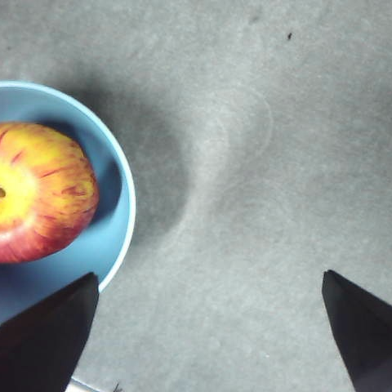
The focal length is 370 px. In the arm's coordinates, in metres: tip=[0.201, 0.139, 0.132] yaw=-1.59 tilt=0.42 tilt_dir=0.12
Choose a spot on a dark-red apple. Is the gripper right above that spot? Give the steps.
Dark-red apple: at (16, 191)
Where the gripper would land: (221, 249)
Offset right in the picture: about -0.094 m
Offset up in the picture: about 0.032 m
Picture right, in the arm's axes = (cos(yaw), sin(yaw)) = (cos(-1.59), sin(-1.59)) = (-0.019, -1.000)
Picture up, in the arm's axes = (-sin(yaw), cos(yaw)) = (1.000, -0.019)
Move = offset right * picture right + offset up * picture up = -0.094 * (-0.019, -1.000) + 0.032 * (1.000, -0.019) = (0.034, 0.093) m
Goal = tip + move = (0.201, 0.139) + (0.034, 0.093) = (0.235, 0.232) m
Distance to move = sqrt(0.034^2 + 0.093^2) = 0.099 m
Lined up (within 0.02 m)? 0.099 >= 0.02, so no
